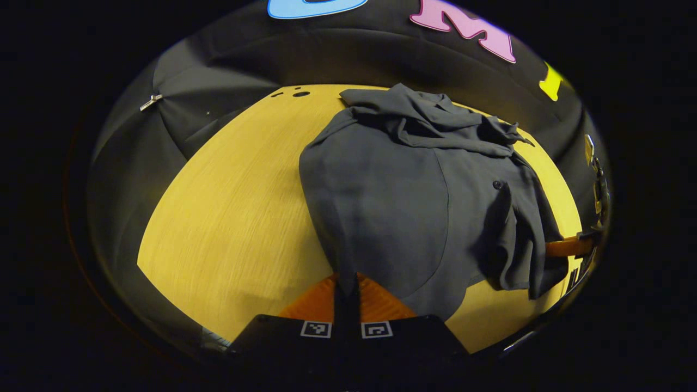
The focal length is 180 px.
Out of the yellow table at (228, 218) and the spot at (250, 170), closest to the camera is the yellow table at (228, 218).
Seen from the camera, the spot at (280, 172) lies at a depth of 21.7 centimeters.
Along the camera's viewing axis, the garment at (402, 201) is 17.4 centimeters out.
From the lens, the spot at (442, 276) is about 12.6 centimeters away.
In this image, the depth of the spot at (280, 176) is roughly 21.3 centimeters.
The spot at (411, 317) is at a depth of 6.6 centimeters.
From the camera, the spot at (364, 165) is more distant than the spot at (346, 262) by 7.2 centimeters.
